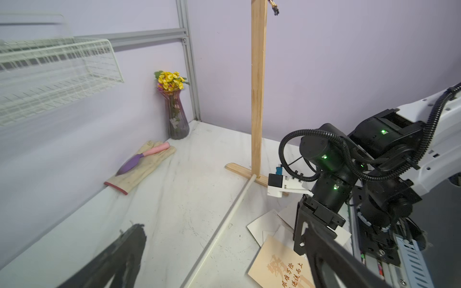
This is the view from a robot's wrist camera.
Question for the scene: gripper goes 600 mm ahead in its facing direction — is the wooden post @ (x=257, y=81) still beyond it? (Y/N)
N.

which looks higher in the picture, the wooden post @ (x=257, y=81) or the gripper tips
In the picture, the wooden post @ (x=257, y=81) appears higher than the gripper tips.

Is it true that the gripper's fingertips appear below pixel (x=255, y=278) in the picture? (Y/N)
N.

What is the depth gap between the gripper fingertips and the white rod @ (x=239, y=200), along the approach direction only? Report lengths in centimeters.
28.5 cm.

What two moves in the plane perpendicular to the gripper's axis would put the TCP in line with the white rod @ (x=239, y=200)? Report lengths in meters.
To center the white rod @ (x=239, y=200) on the tool axis, the gripper moves 0.036 m to the right and 0.267 m down.

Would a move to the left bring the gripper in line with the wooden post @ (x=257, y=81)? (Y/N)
N.

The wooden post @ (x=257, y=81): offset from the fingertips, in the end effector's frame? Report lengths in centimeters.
It's 7.1 cm to the right, 3.4 cm up and 33.7 cm forward.

